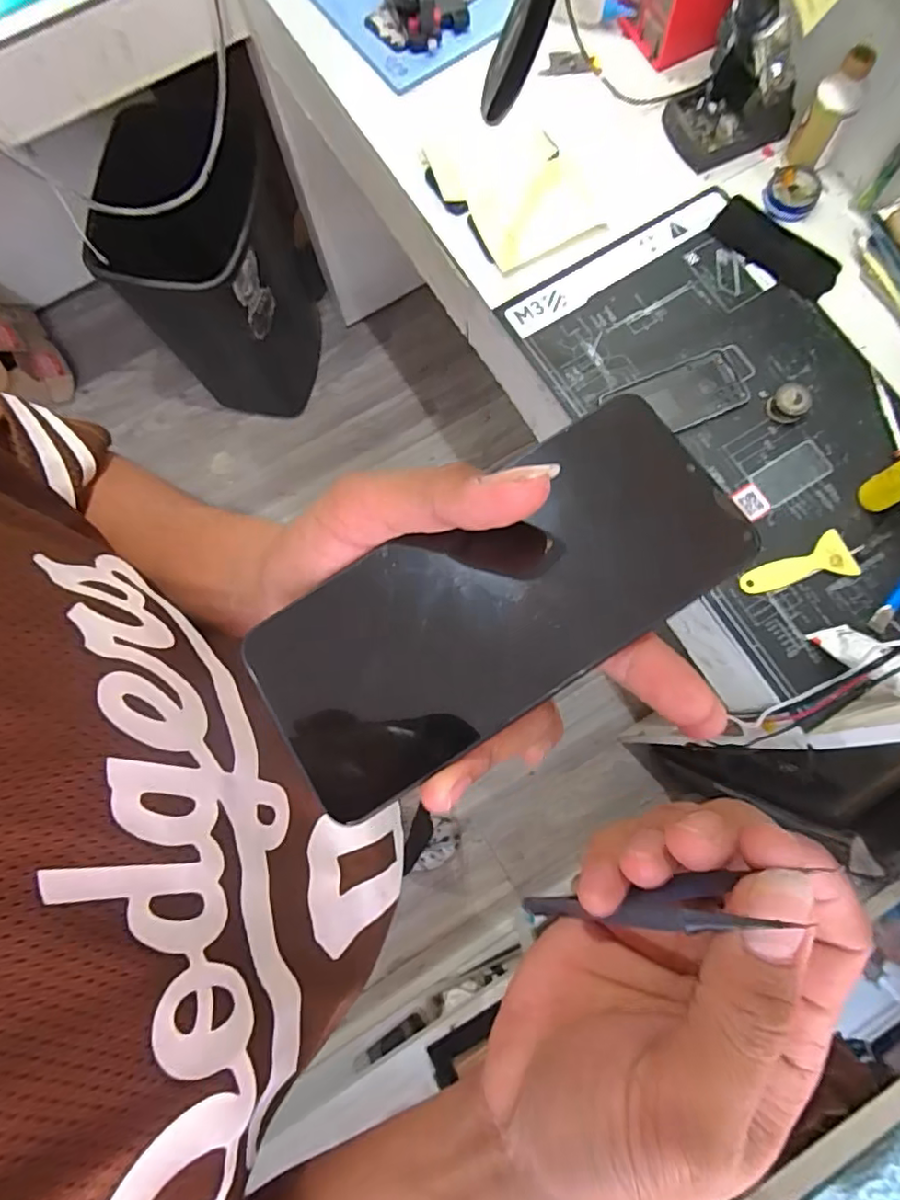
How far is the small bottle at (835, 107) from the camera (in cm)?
65.2
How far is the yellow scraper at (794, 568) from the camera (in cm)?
61.9
